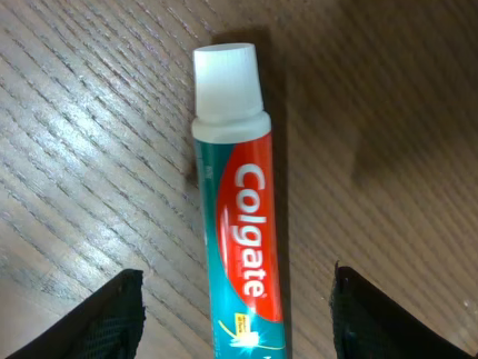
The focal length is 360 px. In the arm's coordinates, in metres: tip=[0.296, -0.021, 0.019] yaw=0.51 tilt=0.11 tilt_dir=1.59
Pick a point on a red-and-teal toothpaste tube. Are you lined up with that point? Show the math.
Red-and-teal toothpaste tube: pixel (232, 121)
Going straight down, the gripper lands at: (224, 264)
Offset right in the image ≈ 0.002 m
Offset up in the image ≈ 0.041 m
Image right, in the arm's axes = (cos(yaw), sin(yaw)) = (cos(0.51), sin(0.51)) = (0.873, 0.488)
Image up, in the arm's axes = (-sin(yaw), cos(yaw)) = (-0.488, 0.873)
Move = offset right · image right + offset up · image up = 0.002 · (0.873, 0.488) + 0.041 · (-0.488, 0.873) = (-0.018, 0.037) m
New position = tip + move = (0.296, -0.021) + (-0.018, 0.037) = (0.278, 0.016) m
Distance to move = √((-0.018)² + 0.037²) = 0.041 m
Lined up (within 0.02 m)? 0.041 ≥ 0.02, so no
